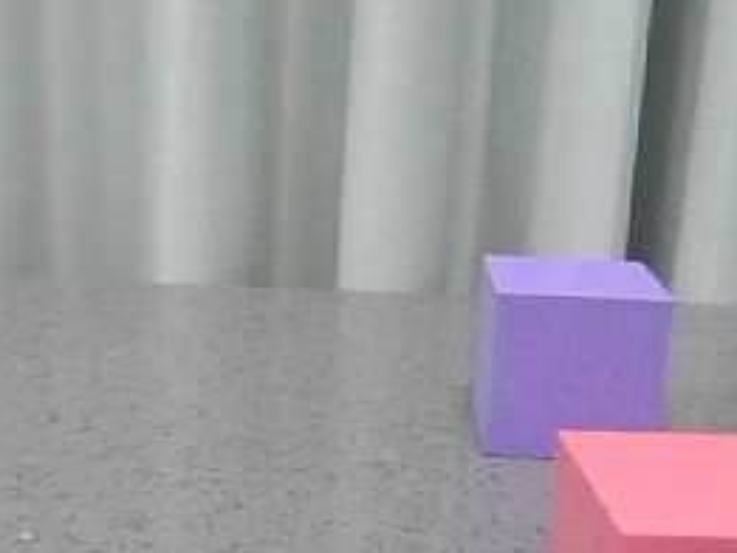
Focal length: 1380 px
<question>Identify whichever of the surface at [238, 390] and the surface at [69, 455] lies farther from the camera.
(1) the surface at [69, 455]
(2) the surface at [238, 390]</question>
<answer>2</answer>
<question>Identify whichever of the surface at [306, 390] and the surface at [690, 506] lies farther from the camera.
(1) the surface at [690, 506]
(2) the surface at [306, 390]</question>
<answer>2</answer>
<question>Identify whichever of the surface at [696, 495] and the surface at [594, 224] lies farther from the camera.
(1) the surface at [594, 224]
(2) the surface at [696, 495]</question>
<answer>1</answer>
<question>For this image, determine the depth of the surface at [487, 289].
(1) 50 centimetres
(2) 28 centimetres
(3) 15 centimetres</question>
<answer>1</answer>
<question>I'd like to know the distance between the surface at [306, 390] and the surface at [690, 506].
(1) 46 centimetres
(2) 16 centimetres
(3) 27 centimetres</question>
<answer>3</answer>
